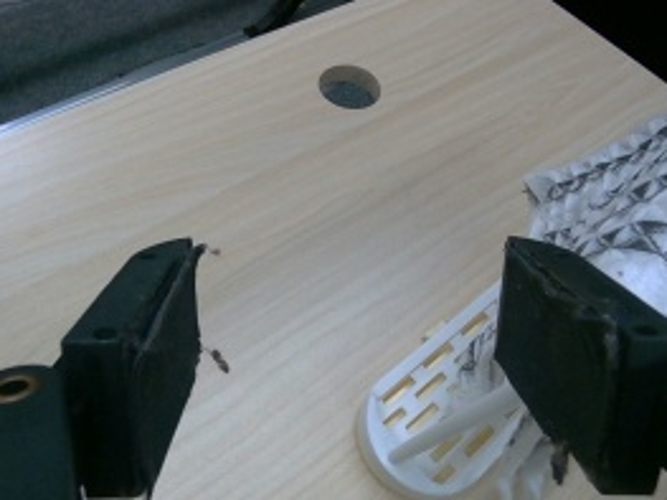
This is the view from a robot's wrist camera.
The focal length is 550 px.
In this photo, does point [310, 112] lie less than 80 cm from the point the shot was taken from?
a. No b. Yes
b
Pick the nearer of point [599, 399] and point [440, 399].
a. point [440, 399] b. point [599, 399]
b
i need the depth for point [358, 224]
a. 14 cm b. 58 cm c. 36 cm d. 23 cm
c
Would you say point [249, 298] or point [199, 105] is farther from the camera?
a. point [249, 298] b. point [199, 105]
b
